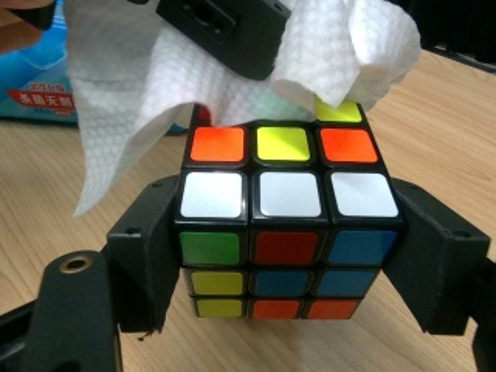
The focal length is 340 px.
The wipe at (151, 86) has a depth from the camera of 10 centimeters.
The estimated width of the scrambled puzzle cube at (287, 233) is 5 centimeters.
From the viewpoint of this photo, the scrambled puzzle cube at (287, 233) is 8 centimeters away.
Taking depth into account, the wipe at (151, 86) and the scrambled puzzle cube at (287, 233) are 6 centimeters apart.
